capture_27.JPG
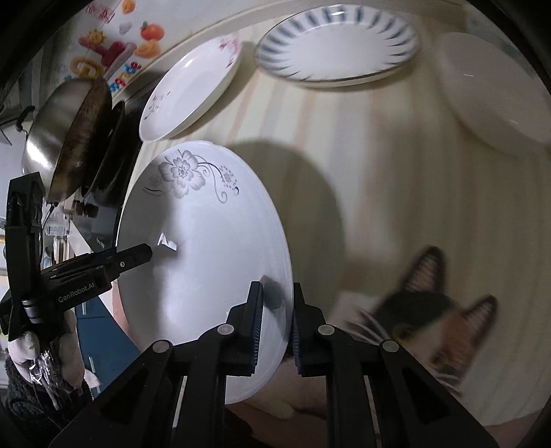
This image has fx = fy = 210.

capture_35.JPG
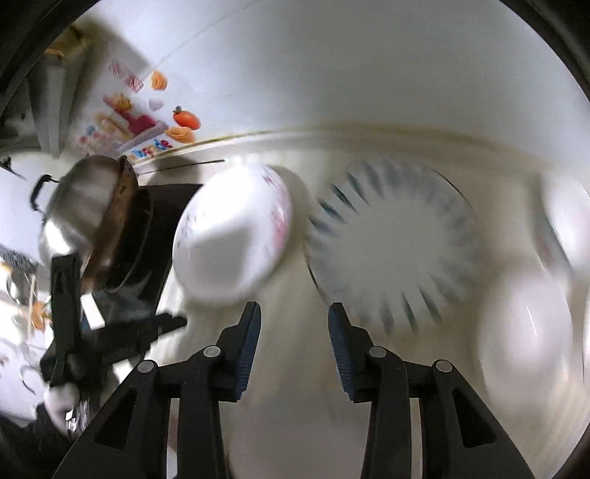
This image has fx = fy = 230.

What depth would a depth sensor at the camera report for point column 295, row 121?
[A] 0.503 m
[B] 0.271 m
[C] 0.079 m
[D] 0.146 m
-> [B] 0.271 m
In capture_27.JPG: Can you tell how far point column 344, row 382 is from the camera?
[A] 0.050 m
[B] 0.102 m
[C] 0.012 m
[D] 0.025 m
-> [A] 0.050 m
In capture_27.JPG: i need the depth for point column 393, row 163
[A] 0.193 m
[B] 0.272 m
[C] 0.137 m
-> [C] 0.137 m
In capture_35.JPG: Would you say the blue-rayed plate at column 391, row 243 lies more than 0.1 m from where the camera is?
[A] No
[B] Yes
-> [B] Yes
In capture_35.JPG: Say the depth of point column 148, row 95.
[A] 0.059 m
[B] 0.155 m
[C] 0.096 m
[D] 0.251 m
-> [D] 0.251 m
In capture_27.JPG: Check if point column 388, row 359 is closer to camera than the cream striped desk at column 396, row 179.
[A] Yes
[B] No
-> [A] Yes
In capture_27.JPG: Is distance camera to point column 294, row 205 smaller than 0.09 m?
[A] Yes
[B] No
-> [B] No
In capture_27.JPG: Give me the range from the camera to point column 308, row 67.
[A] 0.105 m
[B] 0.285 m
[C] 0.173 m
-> [C] 0.173 m
